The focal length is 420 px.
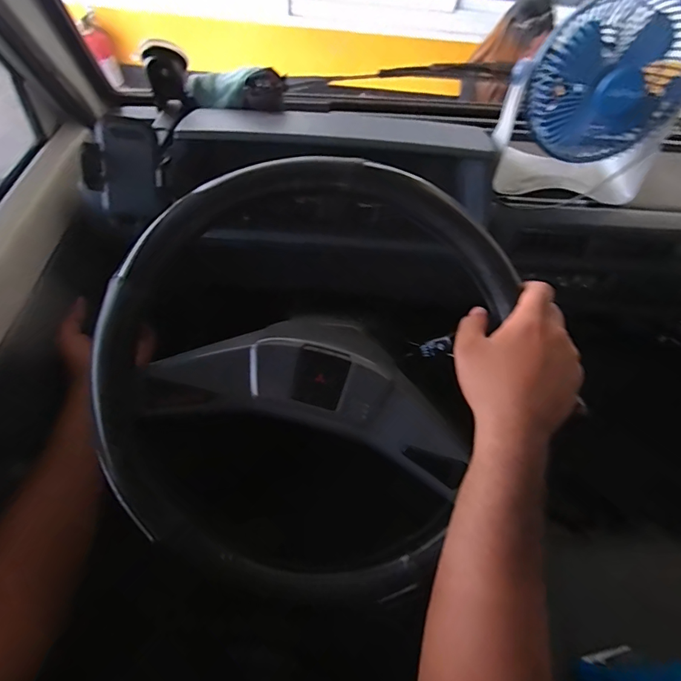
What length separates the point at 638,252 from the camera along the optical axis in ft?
1.805

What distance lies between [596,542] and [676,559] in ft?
0.367

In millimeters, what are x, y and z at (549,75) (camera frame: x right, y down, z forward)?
(237, -301, 472)

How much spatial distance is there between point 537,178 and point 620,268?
0.173 meters

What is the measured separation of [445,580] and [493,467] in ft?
0.335

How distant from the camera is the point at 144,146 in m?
0.457

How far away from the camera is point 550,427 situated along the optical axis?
332 millimetres

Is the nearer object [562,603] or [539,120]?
[539,120]

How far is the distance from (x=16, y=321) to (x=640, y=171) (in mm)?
771

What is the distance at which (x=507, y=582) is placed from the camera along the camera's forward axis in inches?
11.95

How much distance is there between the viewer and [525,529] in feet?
1.018

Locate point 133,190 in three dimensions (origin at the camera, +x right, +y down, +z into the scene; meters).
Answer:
(-0.241, -0.175, 0.485)

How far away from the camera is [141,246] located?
1.188ft

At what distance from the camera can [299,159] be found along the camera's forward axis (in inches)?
14.54

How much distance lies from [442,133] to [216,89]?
0.312 metres

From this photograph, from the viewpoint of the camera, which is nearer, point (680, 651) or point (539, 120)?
point (539, 120)

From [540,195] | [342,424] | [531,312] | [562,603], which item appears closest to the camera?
[531,312]

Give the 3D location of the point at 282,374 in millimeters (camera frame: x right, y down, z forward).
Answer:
(-55, 32, 396)

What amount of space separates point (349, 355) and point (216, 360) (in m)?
0.125

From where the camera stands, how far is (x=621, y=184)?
54.3 cm

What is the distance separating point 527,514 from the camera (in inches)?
12.26

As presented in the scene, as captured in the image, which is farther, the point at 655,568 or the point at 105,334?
the point at 655,568

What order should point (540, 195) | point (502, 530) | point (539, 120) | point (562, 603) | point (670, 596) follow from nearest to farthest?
point (502, 530)
point (539, 120)
point (540, 195)
point (670, 596)
point (562, 603)
